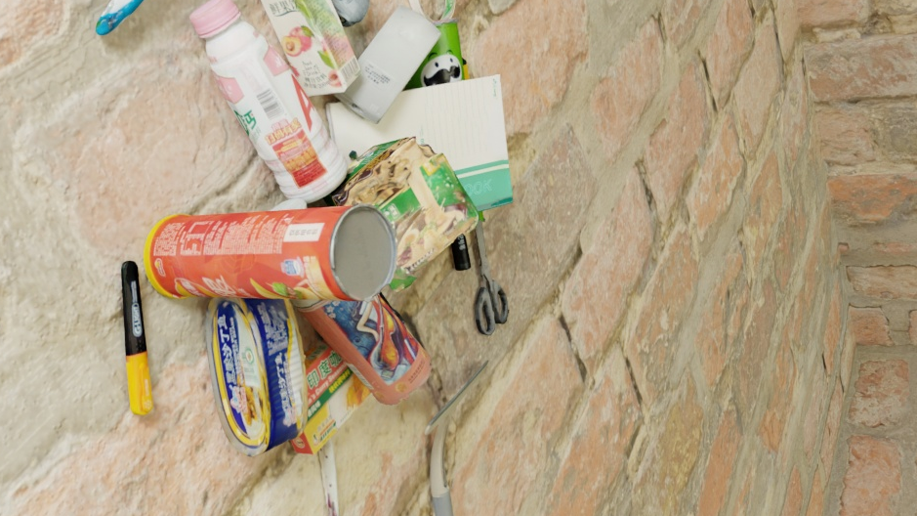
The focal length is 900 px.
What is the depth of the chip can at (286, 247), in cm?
68.8
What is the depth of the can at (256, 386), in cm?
77.8
